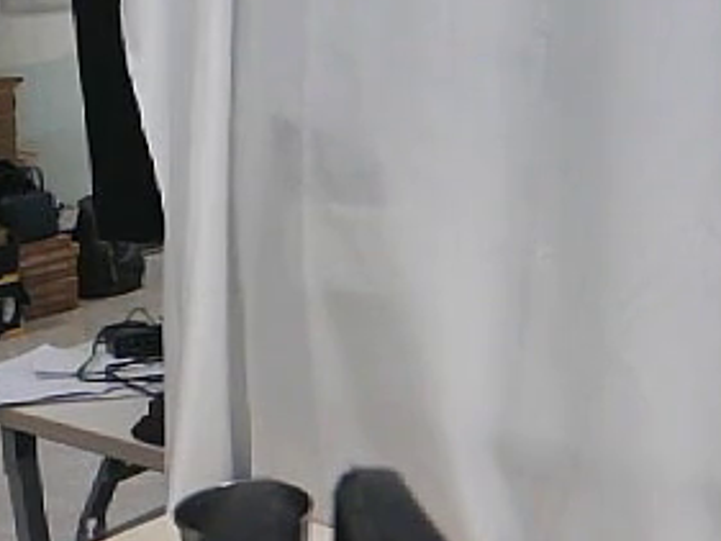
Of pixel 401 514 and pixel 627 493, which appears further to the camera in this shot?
pixel 627 493

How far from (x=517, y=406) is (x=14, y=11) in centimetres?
435.1

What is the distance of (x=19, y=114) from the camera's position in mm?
4899

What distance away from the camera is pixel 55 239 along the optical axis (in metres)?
4.774

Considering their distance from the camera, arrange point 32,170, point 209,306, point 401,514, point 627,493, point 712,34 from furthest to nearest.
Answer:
point 32,170, point 209,306, point 627,493, point 712,34, point 401,514

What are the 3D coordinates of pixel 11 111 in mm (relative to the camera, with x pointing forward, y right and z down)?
(4860, -1363, -623)

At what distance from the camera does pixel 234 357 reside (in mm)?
1151

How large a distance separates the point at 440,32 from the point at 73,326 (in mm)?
3837

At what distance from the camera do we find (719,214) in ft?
2.697

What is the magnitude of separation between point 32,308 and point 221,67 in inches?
148.62

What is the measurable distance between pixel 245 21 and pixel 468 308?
1.014 feet

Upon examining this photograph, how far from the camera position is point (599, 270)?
0.886 meters

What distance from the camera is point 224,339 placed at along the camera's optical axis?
1143mm

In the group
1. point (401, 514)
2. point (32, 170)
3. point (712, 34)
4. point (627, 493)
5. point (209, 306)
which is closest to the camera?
point (401, 514)

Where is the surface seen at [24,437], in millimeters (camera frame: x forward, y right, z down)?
(1531, -413, 206)

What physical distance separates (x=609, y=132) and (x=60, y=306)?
412.8 centimetres

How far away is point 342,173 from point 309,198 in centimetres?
4.4

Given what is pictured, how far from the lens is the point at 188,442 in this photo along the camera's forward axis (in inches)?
45.71

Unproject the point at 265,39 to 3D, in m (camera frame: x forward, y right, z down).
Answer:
(1.039, -0.078, -0.191)

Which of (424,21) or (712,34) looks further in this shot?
(424,21)

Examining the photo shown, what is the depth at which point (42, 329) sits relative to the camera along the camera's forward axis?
4.570 meters

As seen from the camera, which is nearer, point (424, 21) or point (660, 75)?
point (660, 75)

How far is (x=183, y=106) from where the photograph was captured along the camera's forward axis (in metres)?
1.113
